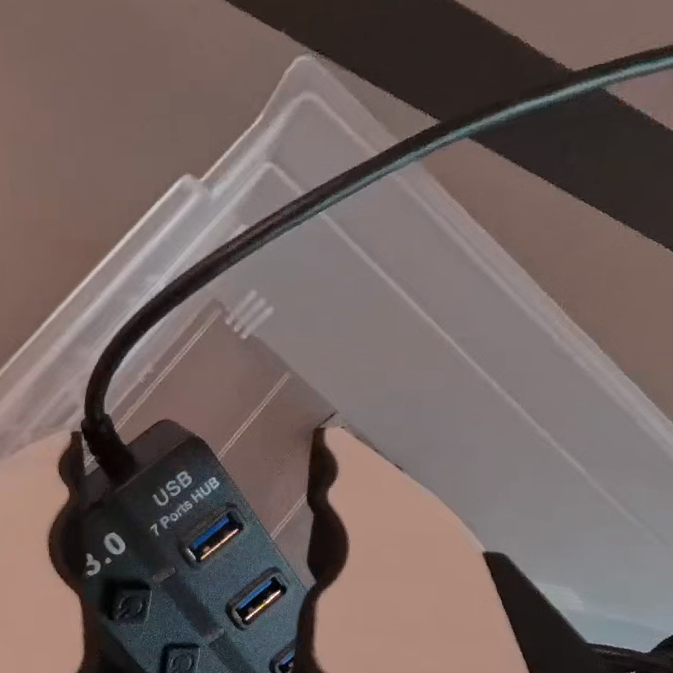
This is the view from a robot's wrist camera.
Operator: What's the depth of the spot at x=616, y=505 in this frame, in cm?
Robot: 17.9
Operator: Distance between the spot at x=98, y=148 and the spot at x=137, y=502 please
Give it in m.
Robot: 0.144
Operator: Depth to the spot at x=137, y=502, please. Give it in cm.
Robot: 12.5
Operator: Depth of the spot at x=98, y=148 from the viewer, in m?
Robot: 0.218
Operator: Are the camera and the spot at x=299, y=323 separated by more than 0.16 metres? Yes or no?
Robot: yes
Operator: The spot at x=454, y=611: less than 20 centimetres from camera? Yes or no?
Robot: yes
